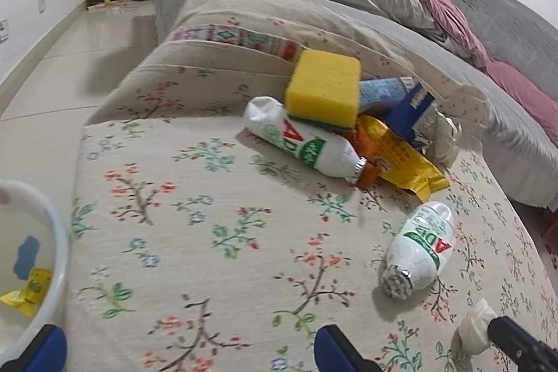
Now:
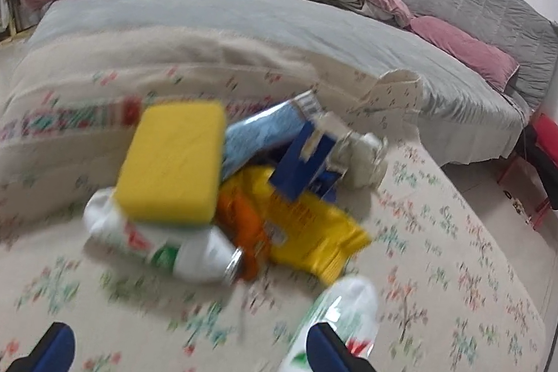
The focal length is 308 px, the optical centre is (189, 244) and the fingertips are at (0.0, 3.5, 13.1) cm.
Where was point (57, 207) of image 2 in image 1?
[213, 105]
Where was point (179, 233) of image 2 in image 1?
[325, 134]
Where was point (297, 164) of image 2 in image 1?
[408, 109]
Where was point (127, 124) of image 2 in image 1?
[286, 58]
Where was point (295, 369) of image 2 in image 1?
[408, 239]
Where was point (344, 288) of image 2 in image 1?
[432, 206]
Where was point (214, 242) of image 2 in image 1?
[349, 147]
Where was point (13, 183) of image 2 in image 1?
[190, 70]
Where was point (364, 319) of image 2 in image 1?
[447, 229]
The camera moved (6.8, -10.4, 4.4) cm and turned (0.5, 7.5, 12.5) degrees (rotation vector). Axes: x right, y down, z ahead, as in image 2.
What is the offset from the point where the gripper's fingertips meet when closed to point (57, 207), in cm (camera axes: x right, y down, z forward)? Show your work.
Same point in image 1: (213, 105)
Lens distortion: too large to triangulate
Estimated depth: about 23.8 cm
Right of the camera: about -10.9 cm
Down from the camera: about -3.0 cm
From the fingertips = (right, down, depth) - fingertips = (-10.9, -3.0, 23.8) - (0.0, 3.5, 13.1) = (-10.9, -6.5, 10.7) cm
If I closed now, would that point be between the fingertips? no
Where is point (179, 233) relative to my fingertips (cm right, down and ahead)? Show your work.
Same point in image 1: (325, 134)
Lens distortion: too large to triangulate
Estimated depth: about 19.8 cm
Right of the camera = (x - centre x) * depth / focal length = (179 - 189) * 19.8 / 308 = -0.6 cm
Down from the camera = (y - centre y) * depth / focal length = (233 - 244) * 19.8 / 308 = -0.7 cm
From the fingertips = (right, down, depth) - fingertips = (-0.6, -0.7, 19.8) - (0.0, 3.5, 13.1) = (-0.6, -4.2, 6.7) cm
If I closed now, would that point be between the fingertips? no
